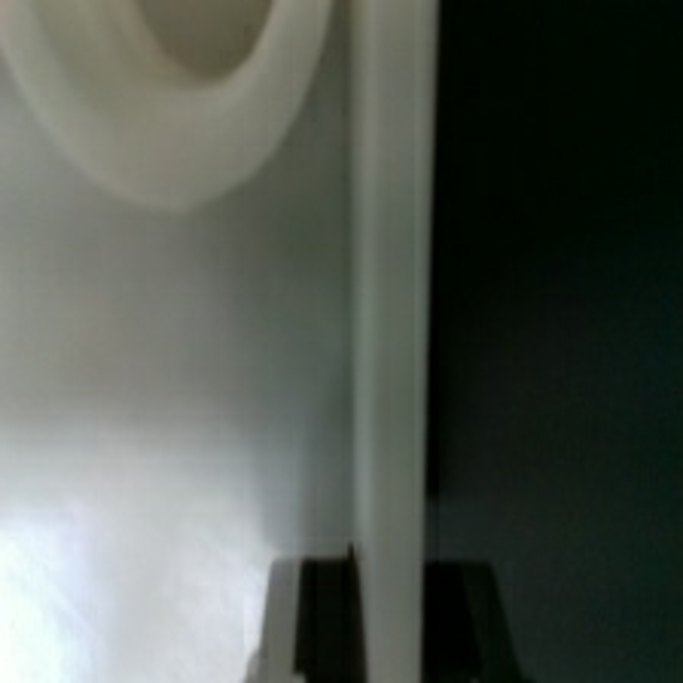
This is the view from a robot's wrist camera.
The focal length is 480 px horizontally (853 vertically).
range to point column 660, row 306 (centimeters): 11
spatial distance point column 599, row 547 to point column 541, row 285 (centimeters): 5
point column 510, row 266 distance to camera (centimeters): 11
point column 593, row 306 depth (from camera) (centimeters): 11
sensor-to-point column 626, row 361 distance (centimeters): 12
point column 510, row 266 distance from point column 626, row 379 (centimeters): 3
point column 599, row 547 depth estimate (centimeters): 13
